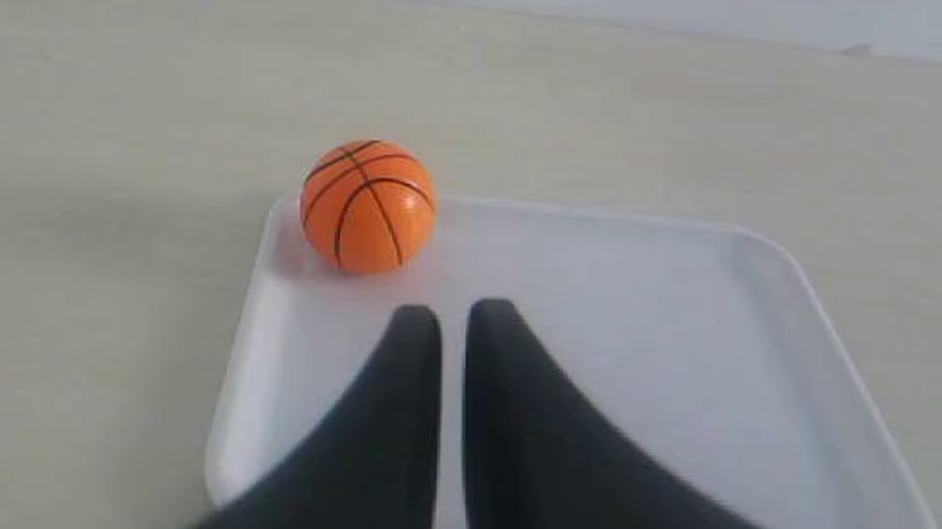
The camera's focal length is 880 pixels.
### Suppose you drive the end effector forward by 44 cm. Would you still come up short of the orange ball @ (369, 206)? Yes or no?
No

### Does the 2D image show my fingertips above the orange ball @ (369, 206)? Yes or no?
No.

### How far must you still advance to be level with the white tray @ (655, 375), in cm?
Estimated 22.2 cm.

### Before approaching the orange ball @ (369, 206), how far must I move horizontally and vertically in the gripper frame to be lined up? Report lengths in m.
You'd move 0.037 m to the left and 0.071 m down.

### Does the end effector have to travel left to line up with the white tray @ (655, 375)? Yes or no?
No

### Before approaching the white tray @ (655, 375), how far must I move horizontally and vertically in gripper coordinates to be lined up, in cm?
The in-plane displacement from the gripper axis to the white tray @ (655, 375) amounts to 8.4 cm to the right and 14.2 cm down.

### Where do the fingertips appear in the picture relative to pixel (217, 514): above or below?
The fingertips appear above pixel (217, 514) in the picture.

